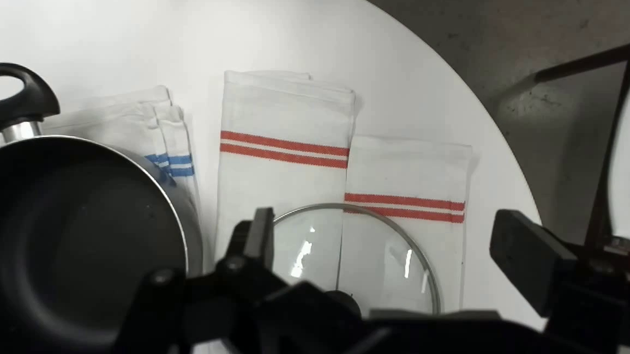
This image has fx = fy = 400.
range the blue-striped towel @ x=122, y=121 to the white table @ x=185, y=41 (cm): 11.8
the blue-striped towel @ x=122, y=121 depth estimate (cm): 45.0
distance camera to the white table @ x=185, y=41 (cm): 46.2
3D dist the black pot @ x=67, y=242 to the point at x=441, y=96 (cm): 46.6
deeper object, the black pot @ x=67, y=242 vs the point at x=313, y=334: black pot @ x=67, y=242
the point at x=216, y=13 depth estimate (cm): 46.4
the point at x=288, y=163 camera range (cm): 46.3
range to the point at x=97, y=137 (cm): 44.9
